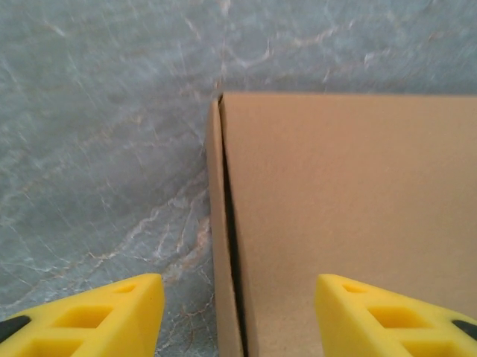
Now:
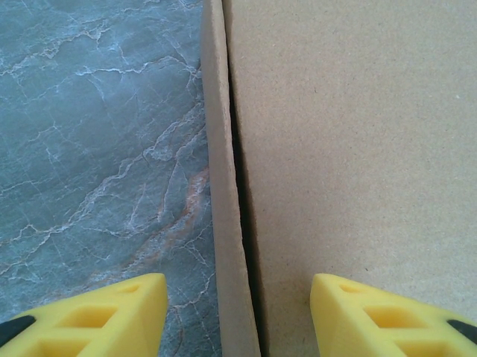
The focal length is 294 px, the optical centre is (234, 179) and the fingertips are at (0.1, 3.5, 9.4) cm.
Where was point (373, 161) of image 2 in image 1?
[328, 214]
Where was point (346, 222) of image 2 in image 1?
[311, 257]
